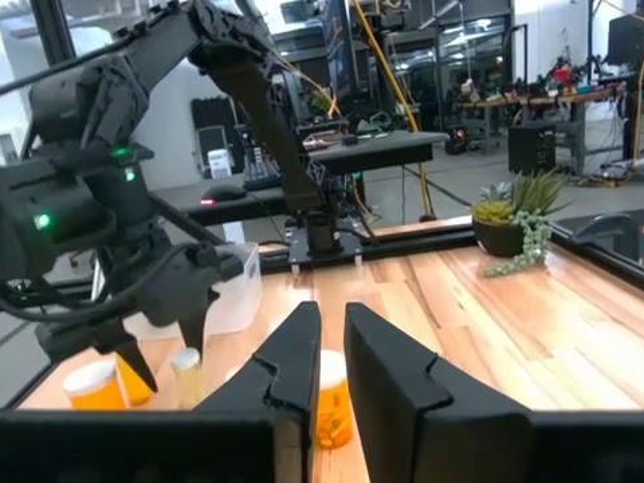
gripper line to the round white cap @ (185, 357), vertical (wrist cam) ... 19.6 cm down
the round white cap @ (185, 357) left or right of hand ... left
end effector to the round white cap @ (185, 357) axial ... 26.0 cm
